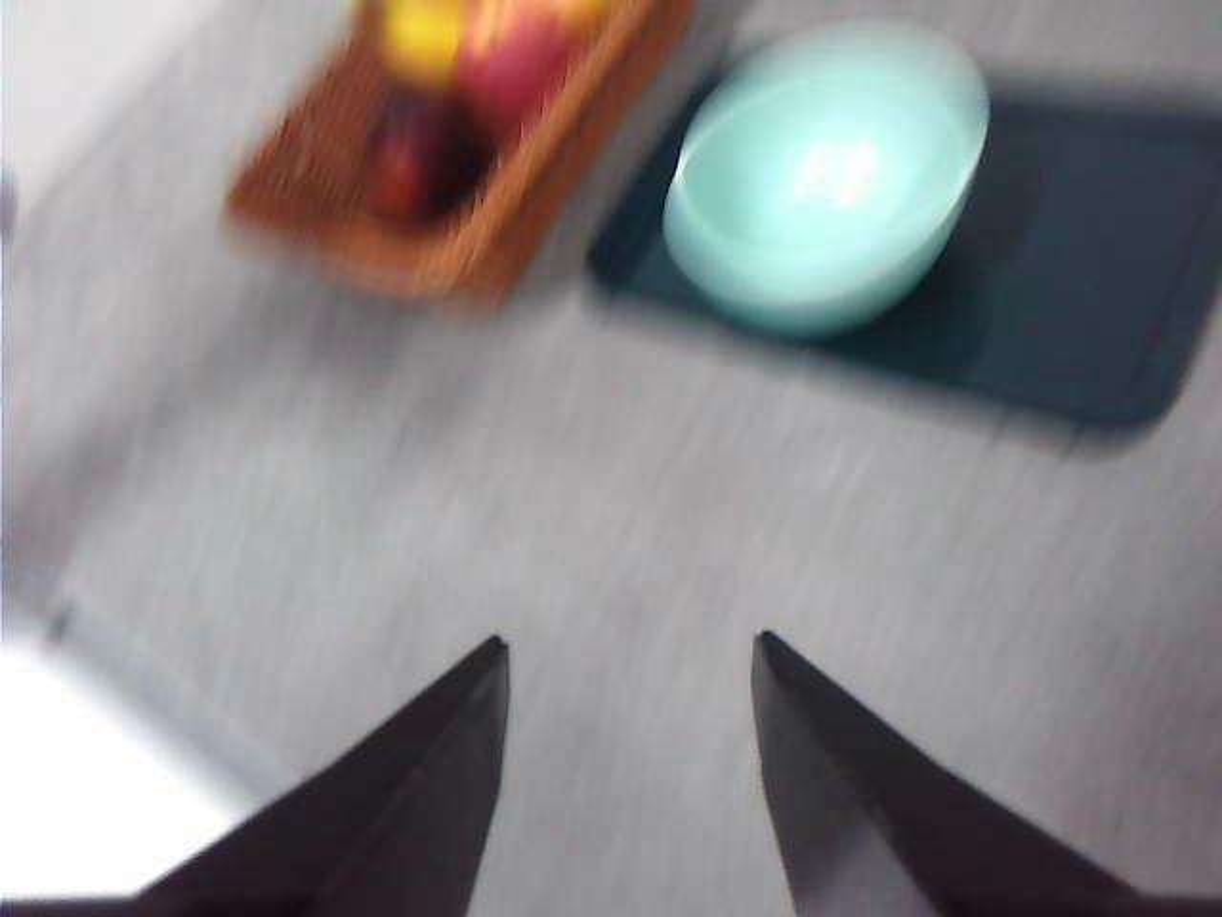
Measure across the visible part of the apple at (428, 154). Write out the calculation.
Actual size ≈ 6.9 cm
Opposite edges: (416, 220), (440, 96)
Size in pixels = √((440 - 416)² + (220 - 96)²) = 126 px
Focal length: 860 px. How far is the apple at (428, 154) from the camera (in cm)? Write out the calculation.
Distance = focal length × actual size / size in pixels = 860 × 6.9 / 126 = 47.1 cm
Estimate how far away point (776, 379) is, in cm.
37.4
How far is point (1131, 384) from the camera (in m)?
0.31
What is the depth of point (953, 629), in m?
0.30
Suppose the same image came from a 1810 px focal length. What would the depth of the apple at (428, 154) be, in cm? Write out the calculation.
Distance = focal length × actual size / size in pixels = 1810 × 6.9 / 126 = 99.1 cm
